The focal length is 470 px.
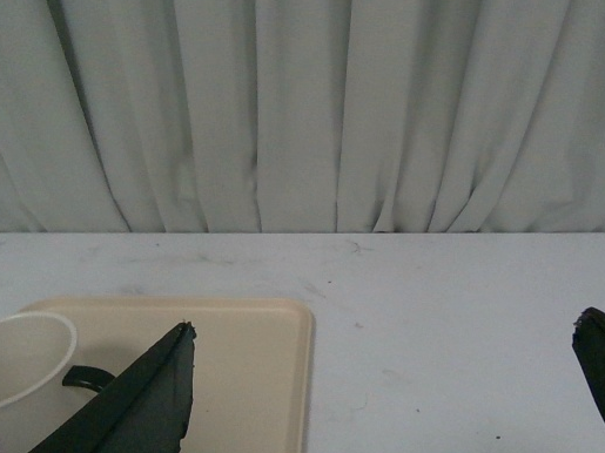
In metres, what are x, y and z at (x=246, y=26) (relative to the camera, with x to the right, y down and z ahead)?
(-0.056, -0.200, 0.465)

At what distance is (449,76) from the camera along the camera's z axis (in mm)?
495

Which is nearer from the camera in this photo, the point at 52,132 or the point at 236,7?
the point at 236,7

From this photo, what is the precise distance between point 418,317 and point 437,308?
2.7cm

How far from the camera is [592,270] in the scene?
0.539 m

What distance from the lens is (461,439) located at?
0.364 meters

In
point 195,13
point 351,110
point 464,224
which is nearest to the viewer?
point 195,13

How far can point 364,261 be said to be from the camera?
57.8cm

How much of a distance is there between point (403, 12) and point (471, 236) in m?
0.307

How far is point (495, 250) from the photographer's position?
1.910ft

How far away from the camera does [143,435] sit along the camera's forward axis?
7.9 centimetres

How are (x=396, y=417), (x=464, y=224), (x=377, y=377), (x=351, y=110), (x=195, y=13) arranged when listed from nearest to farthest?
1. (x=396, y=417)
2. (x=377, y=377)
3. (x=195, y=13)
4. (x=351, y=110)
5. (x=464, y=224)

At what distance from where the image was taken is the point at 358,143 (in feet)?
1.745

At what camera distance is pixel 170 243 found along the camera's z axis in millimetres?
630

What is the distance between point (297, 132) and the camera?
53.1cm

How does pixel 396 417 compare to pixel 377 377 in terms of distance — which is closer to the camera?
pixel 396 417

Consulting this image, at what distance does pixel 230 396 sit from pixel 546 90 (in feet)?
1.470

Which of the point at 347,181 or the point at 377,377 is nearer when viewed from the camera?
the point at 377,377

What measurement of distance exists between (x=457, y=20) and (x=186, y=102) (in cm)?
30.5

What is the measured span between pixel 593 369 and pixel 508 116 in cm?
47.4

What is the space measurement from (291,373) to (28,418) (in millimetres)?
203

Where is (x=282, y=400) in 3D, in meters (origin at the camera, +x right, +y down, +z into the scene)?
(-0.017, 0.149, 0.401)

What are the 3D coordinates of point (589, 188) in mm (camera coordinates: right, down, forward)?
(358, -48, 560)
